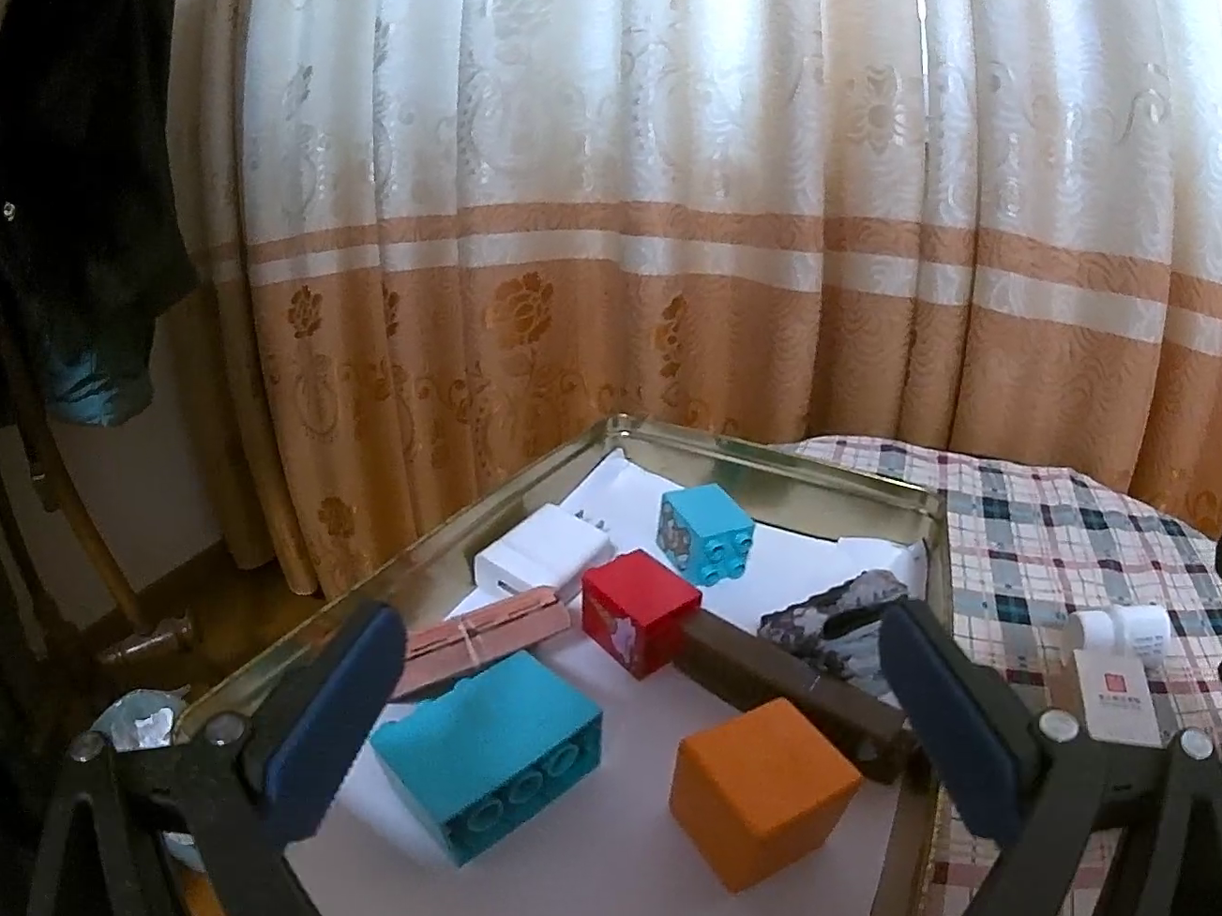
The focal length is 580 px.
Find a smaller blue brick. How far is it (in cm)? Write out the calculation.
Pixel: (705, 531)
Opposite edges: (663, 494), (743, 574)
Size in pixels = sqrt((743 - 663)**2 + (574 - 494)**2) = 113 px
Real size ~ 5.5 cm
Depth = focal length * real size / size in pixels = 580 * 5.5 / 113 = 28.2 cm
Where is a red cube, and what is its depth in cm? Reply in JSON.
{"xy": [637, 621], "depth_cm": 20.4}
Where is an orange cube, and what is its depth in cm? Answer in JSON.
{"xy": [761, 795], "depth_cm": 12.7}
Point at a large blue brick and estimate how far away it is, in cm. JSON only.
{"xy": [492, 765], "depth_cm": 13.9}
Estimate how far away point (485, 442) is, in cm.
65.1
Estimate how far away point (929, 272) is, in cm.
42.2
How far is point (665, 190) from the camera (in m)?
0.47
